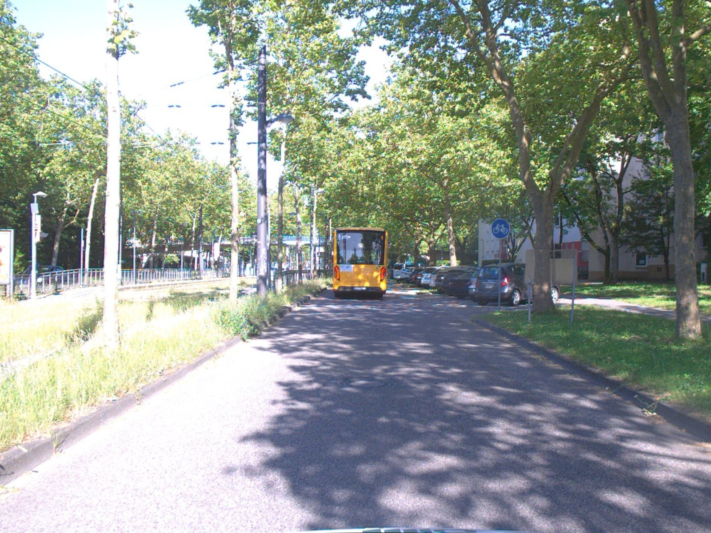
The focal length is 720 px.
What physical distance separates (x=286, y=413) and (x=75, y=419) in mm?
2031

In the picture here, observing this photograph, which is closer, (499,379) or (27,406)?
(27,406)

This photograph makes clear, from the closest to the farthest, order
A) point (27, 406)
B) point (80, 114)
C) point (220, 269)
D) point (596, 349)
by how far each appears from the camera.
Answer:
point (27, 406)
point (596, 349)
point (80, 114)
point (220, 269)

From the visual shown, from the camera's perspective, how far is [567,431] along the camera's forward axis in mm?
6624

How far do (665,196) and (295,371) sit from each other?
4154 centimetres

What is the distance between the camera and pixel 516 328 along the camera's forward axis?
15338 millimetres

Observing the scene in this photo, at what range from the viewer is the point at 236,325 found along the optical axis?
14223 millimetres

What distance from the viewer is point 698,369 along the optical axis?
8.11 meters

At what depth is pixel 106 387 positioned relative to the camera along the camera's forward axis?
23.7 ft

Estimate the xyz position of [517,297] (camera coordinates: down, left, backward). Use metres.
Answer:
(1.12, -6.20, -27.31)

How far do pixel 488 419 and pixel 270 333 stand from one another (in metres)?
9.09

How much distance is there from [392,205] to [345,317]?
33300mm

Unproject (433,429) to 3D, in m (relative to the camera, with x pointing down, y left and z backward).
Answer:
(1.44, -0.72, -6.65)

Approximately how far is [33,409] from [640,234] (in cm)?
4843

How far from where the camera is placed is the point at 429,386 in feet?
29.6

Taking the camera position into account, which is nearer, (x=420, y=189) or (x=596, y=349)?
(x=596, y=349)

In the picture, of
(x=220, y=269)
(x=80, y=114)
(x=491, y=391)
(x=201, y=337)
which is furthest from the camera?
(x=220, y=269)

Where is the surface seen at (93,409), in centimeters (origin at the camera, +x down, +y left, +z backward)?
(127, 243, -676)

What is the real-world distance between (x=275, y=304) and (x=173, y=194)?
37244 millimetres

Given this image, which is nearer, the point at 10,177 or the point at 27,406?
the point at 27,406

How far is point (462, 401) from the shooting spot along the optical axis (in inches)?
315

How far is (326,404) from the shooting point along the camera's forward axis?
783 cm

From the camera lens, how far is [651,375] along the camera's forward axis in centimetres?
844
